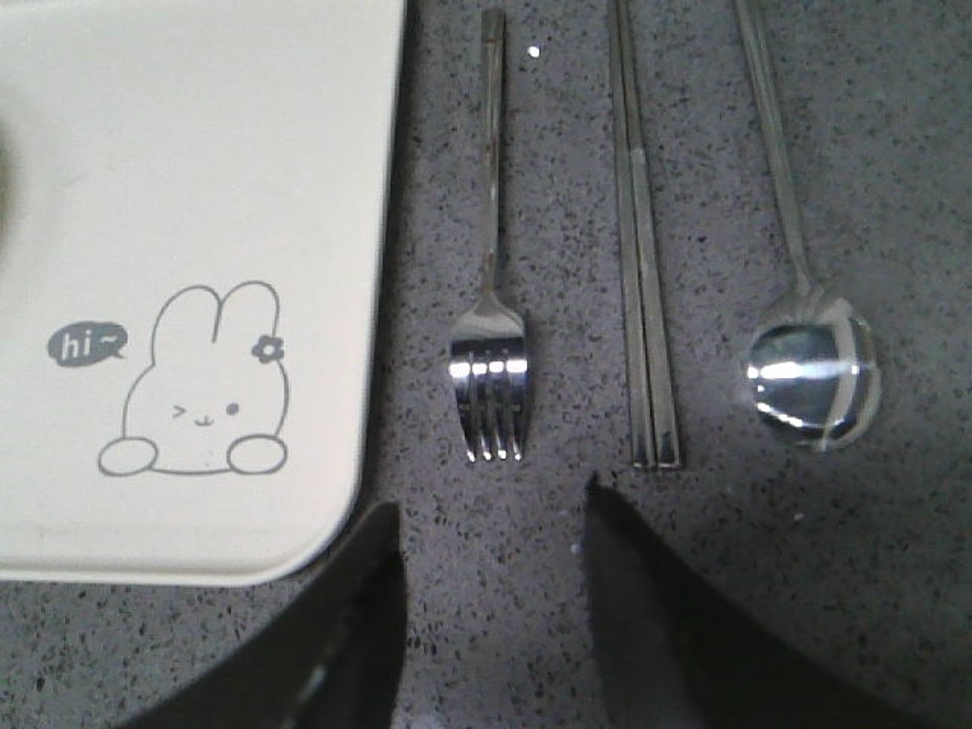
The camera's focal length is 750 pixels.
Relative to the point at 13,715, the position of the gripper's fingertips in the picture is higher.
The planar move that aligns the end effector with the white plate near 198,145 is 11.8 centimeters to the left and 4.1 centimeters up.
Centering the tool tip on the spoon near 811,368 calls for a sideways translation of 9.4 centimeters to the right.
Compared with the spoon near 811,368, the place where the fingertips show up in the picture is lower.
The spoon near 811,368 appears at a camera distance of 22.4 centimeters.
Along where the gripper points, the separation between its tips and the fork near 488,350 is 12.3 centimeters.
